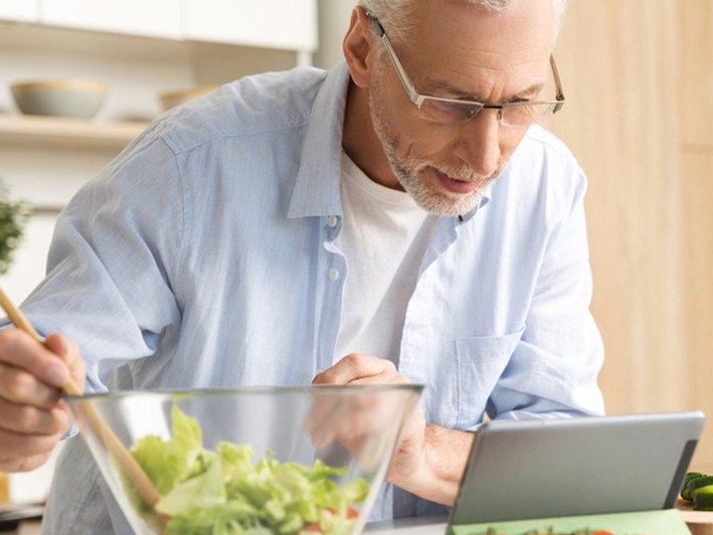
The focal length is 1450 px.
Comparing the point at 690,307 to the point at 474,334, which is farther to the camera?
the point at 690,307

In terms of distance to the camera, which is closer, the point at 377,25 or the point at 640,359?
the point at 377,25

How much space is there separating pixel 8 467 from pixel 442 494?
53cm

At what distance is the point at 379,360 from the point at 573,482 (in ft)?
0.72

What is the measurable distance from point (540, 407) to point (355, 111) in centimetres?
46

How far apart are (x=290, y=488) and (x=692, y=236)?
9.02 feet

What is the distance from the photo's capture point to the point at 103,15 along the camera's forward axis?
10.1 feet

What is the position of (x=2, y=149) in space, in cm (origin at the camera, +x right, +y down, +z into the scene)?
(-78, -26, 322)

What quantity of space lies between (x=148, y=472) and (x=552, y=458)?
0.36 metres

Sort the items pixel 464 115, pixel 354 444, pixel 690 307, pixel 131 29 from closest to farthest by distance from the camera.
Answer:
pixel 354 444 → pixel 464 115 → pixel 131 29 → pixel 690 307

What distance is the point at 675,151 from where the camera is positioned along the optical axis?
3623 mm

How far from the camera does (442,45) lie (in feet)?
5.30

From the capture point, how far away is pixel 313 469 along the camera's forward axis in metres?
1.12

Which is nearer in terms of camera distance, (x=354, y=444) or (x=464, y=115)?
(x=354, y=444)

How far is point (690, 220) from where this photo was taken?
3.67 meters

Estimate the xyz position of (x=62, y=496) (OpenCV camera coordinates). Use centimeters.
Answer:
(-38, 29, 187)

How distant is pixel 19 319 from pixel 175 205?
57cm

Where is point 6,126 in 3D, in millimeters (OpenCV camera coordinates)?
(-706, -284, 2965)

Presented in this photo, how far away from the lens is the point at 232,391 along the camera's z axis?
1.09m

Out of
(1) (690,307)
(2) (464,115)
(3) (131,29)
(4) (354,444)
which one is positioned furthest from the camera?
(1) (690,307)

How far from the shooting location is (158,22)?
3144 millimetres

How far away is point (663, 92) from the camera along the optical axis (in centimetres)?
360

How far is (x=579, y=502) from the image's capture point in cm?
130
